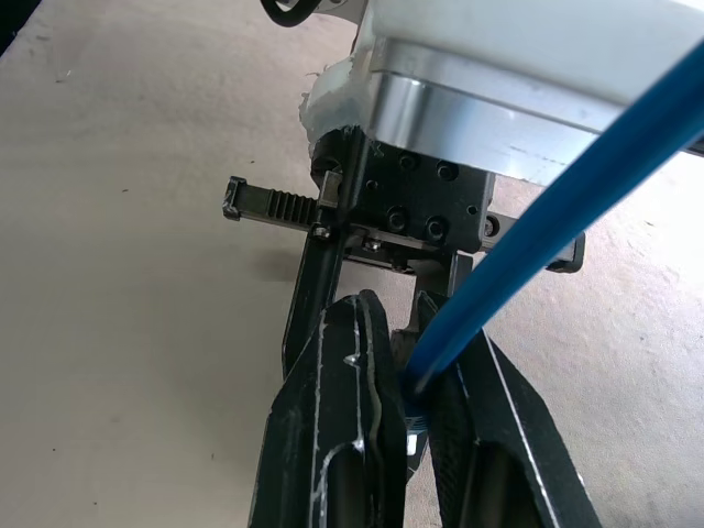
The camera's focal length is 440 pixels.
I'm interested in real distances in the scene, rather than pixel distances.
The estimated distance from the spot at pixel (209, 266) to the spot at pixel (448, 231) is 8.0cm.
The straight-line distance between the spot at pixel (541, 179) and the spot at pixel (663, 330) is 15.0cm.
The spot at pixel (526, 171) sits 6.7cm from the camera.
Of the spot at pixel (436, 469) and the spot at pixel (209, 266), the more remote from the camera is the spot at pixel (209, 266).
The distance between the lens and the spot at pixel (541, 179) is 6.7cm.
